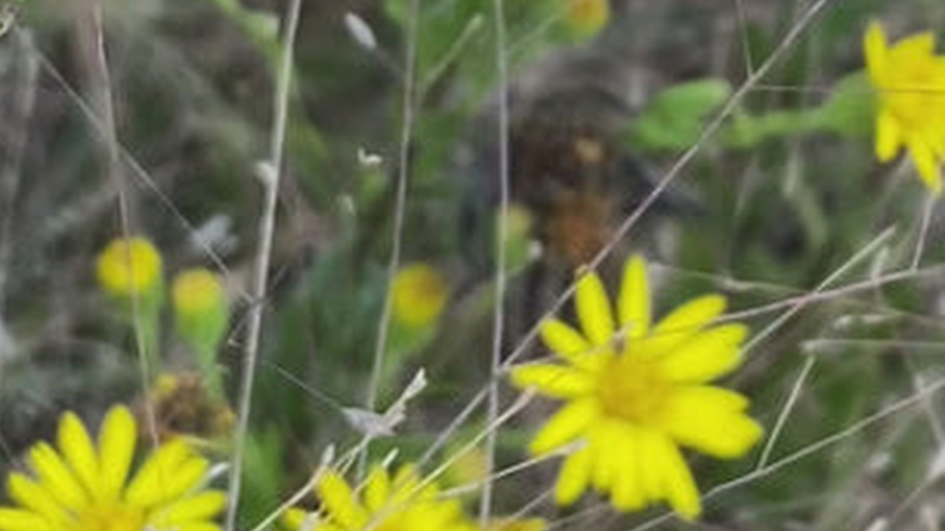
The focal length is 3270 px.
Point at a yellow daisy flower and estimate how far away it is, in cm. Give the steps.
Position in the image: (637, 393)
Edge pixels: (634, 254), (640, 504)
Apparent size = sqrt((640 - 634)^2 + (504 - 254)^2) = 250 px
True size ≈ 2.5 cm
Distance from the camera = focal length * true size / apparent size = 3270 * 2.5 / 250 = 32.7 cm
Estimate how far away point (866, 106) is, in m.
0.349
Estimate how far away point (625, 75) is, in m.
0.411
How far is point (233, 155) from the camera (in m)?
0.387
